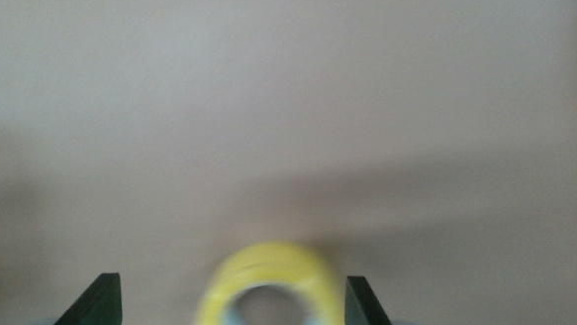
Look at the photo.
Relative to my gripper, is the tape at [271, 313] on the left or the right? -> right
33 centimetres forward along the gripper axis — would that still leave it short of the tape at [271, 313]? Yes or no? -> no
